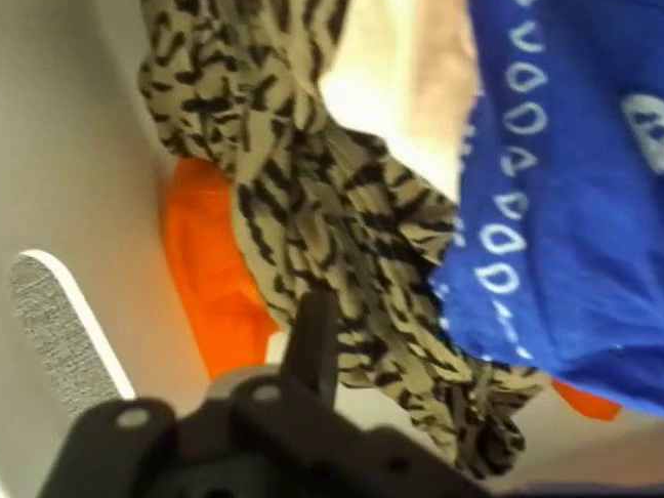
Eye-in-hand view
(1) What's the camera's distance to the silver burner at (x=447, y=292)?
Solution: Not in view.
(2) Point to the animal-print cloth, then give the depth in inches.
Solution: (x=292, y=161), 9.5 inches
(3) Can you measure point (x=225, y=190) to point (x=465, y=119)?
Solution: 4.6 inches.
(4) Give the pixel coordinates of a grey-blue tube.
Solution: Not in this picture.
